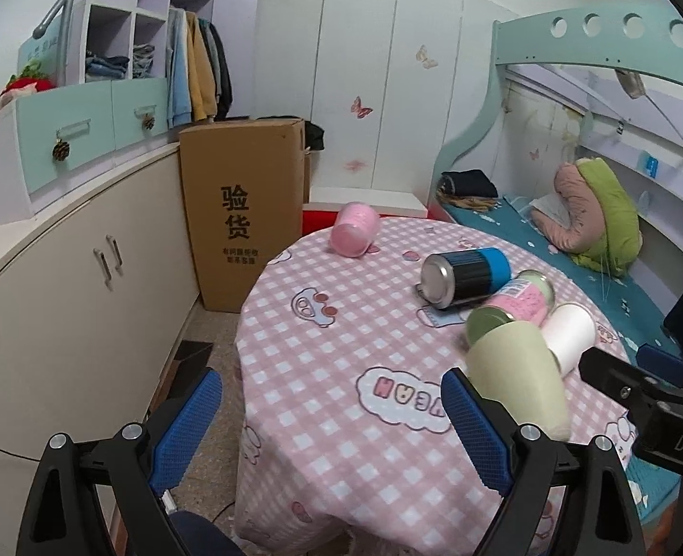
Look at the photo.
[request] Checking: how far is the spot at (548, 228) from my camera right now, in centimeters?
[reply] 133.1 centimeters.
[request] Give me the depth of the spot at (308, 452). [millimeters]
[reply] 187 millimeters.
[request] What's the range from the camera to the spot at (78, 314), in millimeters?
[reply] 467 millimeters.
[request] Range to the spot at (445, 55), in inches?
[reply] 49.6 inches.
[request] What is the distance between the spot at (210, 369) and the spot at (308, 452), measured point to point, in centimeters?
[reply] 12.6 centimeters.
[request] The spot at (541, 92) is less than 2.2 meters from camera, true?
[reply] Yes.
